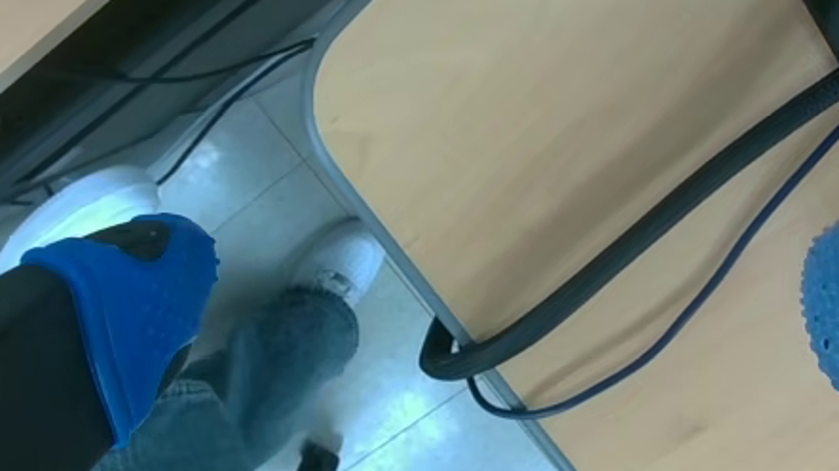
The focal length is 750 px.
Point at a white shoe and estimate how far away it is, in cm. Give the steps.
Pixel: (344, 261)
Edge pixels: (313, 245), (371, 284)
Size in the image = sqrt((371 - 313)^2 + (284 - 245)^2) = 70 px
True size ≈ 10.9 cm
Depth = focal length * true size / size in the image = 750 * 10.9 / 70 = 116.8 cm
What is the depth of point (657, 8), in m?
0.365
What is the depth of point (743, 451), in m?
0.427
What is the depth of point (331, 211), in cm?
117.5
